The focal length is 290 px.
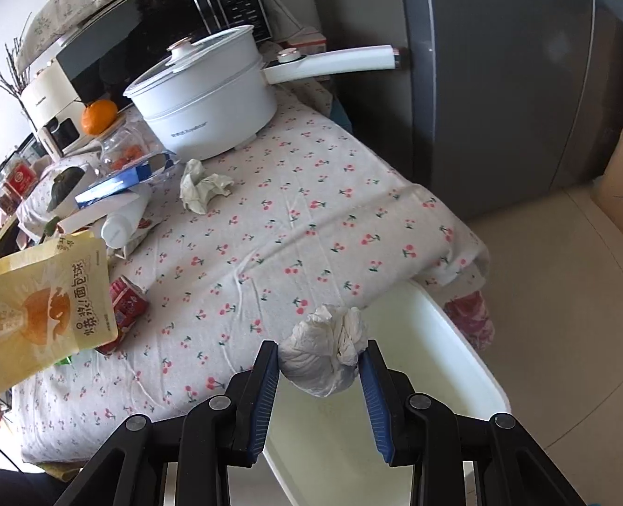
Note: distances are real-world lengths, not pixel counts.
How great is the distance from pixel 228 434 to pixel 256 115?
0.45m

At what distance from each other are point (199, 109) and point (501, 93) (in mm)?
465

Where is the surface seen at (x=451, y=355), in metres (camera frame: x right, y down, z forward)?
(0.148, 0.106, 0.262)

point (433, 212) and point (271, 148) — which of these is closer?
point (433, 212)

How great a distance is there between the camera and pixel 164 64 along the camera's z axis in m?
0.38

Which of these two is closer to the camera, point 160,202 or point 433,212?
point 433,212

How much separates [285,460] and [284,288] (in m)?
0.17

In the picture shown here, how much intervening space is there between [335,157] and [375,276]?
18.6cm

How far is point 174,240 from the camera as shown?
35.5 centimetres

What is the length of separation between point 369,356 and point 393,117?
53.7cm

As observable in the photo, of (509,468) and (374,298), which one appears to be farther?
(374,298)

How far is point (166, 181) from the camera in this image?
0.45 metres

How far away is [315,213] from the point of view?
310 millimetres

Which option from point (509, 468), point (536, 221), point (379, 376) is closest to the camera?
point (509, 468)

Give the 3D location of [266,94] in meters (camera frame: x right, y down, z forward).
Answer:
(-0.075, -0.261, 0.415)

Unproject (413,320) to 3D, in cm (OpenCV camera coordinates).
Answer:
(12.1, 7.9, 31.8)

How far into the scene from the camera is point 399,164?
58.3 centimetres

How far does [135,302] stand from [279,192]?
0.21 m

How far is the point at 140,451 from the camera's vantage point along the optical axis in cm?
4.9

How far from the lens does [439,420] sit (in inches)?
2.50

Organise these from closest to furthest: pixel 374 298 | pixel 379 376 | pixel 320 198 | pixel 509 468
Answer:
1. pixel 509 468
2. pixel 379 376
3. pixel 374 298
4. pixel 320 198

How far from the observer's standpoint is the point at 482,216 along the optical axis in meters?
0.61

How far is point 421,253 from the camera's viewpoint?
0.814 ft
